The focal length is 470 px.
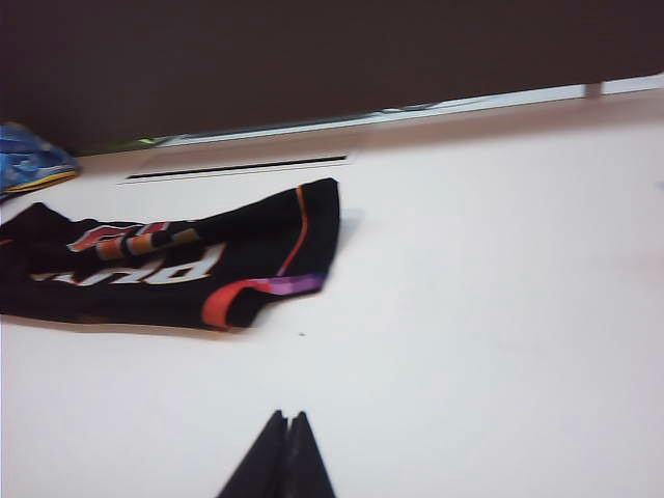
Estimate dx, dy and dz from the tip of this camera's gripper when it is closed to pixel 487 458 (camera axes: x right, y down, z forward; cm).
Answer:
(8.6, 7.2, 15.1)

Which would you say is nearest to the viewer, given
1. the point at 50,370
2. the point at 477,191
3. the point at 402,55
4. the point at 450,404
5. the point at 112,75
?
the point at 450,404

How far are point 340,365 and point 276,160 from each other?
16.87 inches

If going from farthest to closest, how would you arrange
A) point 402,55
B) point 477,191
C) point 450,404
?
point 402,55
point 477,191
point 450,404

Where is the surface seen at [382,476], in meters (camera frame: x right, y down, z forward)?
(0.023, 0.121, 0.250)

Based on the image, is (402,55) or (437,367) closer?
(437,367)

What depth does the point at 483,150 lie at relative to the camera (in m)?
0.566

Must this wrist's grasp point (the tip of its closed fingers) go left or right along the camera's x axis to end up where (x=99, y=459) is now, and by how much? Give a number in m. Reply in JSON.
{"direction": "left", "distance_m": 0.142}

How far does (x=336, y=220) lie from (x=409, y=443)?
0.239 m

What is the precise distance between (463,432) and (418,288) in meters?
0.131

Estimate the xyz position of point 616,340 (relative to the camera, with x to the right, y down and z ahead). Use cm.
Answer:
(17.2, 5.8, 29.2)

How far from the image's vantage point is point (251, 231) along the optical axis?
1.564 ft

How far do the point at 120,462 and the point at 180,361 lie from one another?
0.083 m

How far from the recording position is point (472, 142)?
59.4cm

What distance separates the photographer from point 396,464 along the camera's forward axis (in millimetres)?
254

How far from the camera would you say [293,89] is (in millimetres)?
730

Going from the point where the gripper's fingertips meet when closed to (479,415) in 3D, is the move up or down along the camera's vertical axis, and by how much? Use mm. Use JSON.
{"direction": "down", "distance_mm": 58}

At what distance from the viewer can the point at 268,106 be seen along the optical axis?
75.8 centimetres

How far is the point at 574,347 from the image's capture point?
29.5cm

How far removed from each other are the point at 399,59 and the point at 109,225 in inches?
17.34

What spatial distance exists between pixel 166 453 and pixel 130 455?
2.5cm

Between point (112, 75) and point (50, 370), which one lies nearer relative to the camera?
point (50, 370)

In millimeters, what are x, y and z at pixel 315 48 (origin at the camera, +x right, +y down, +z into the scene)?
(-32, -287, 681)

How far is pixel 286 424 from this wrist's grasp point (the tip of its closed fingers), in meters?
0.208

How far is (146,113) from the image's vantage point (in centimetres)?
82.8

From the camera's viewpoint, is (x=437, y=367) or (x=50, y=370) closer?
(x=437, y=367)

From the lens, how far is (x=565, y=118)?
0.593 metres
